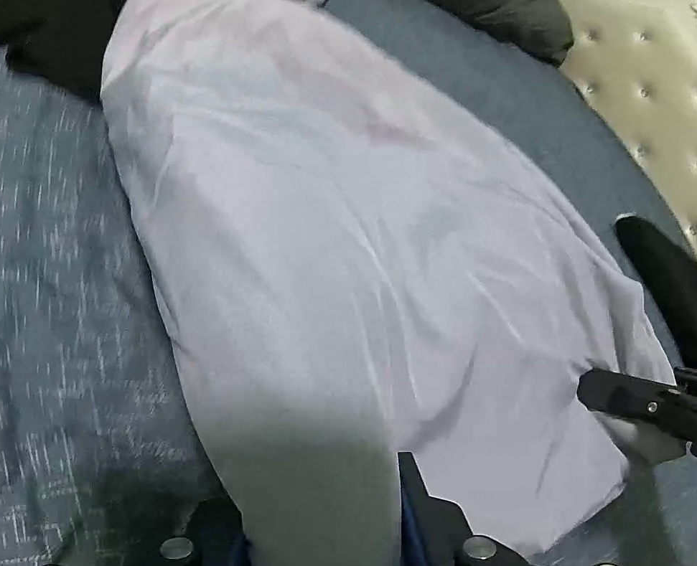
Q1. what is distance of point (407, 556) to the camera
A1. About 8.1 centimeters.

Q2. How far does point (70, 157) sit from point (128, 238)?
A2. About 6.6 centimeters.

Q3. What's the camera depth reading for point (446, 559)?
A3. About 7.1 centimeters.

